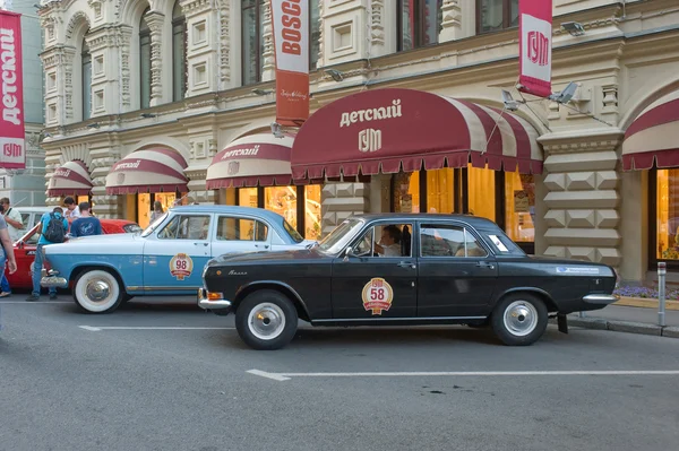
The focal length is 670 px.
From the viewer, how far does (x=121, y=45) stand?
24344 millimetres

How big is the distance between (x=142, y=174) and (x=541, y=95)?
13.7m

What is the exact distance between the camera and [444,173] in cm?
1555

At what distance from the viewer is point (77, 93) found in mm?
27688

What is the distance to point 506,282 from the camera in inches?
314

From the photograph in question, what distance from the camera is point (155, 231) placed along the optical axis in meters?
10.5

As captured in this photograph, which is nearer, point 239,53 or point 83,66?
point 239,53

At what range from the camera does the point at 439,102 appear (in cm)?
1208

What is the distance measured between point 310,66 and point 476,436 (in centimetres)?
1509

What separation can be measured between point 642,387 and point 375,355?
2.75 metres

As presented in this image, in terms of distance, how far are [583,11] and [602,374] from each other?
8.21 metres

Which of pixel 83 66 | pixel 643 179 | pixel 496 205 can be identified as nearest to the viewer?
pixel 643 179

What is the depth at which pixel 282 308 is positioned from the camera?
7.74 meters

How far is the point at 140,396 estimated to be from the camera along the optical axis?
5.70m

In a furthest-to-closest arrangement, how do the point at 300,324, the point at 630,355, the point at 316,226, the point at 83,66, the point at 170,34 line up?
1. the point at 83,66
2. the point at 170,34
3. the point at 316,226
4. the point at 300,324
5. the point at 630,355

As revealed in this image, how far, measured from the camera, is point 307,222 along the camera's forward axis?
61.3 ft

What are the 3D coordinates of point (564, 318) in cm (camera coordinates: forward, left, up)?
(845, -285, -118)

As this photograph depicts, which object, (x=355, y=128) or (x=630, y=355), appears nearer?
(x=630, y=355)

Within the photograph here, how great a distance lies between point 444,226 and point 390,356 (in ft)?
5.72

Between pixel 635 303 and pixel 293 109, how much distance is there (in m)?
8.76

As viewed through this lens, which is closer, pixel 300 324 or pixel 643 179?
pixel 300 324

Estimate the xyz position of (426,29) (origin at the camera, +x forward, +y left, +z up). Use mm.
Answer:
(15922, -2070, 4682)

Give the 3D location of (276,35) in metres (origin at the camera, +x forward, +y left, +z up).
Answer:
(15.57, 1.47, 4.45)
